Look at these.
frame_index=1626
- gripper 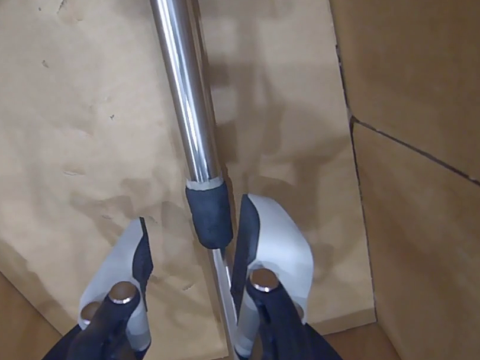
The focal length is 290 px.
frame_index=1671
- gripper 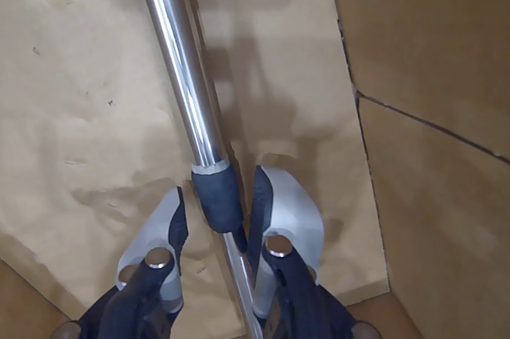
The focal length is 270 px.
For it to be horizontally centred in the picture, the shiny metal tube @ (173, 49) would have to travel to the right.
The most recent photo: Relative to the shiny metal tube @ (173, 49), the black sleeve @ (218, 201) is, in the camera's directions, 15 millimeters to the right, 59 millimeters down and 28 millimeters forward.
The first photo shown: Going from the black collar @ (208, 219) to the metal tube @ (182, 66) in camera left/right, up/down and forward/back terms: 10 millimeters to the left, 62 millimeters up and 29 millimeters back.
